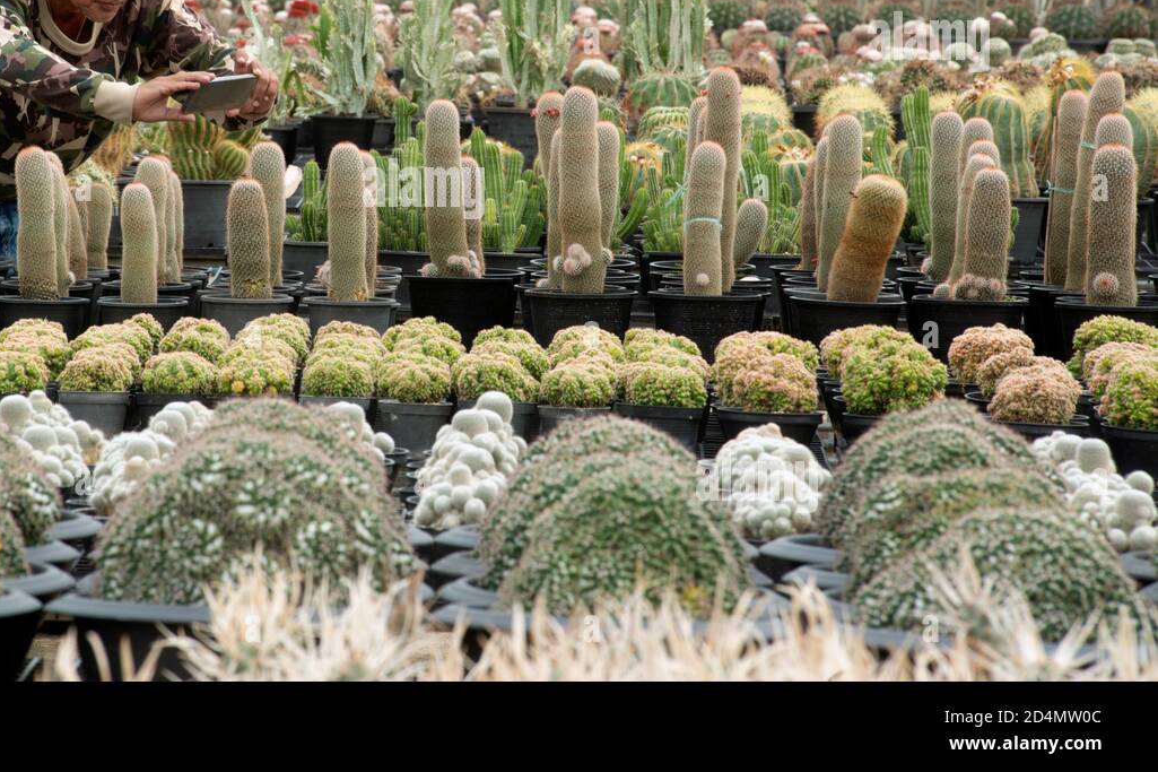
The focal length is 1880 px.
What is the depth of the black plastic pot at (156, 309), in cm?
582.8
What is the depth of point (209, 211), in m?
8.578
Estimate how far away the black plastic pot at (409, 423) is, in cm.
469.9
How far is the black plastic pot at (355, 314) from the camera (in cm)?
592.6
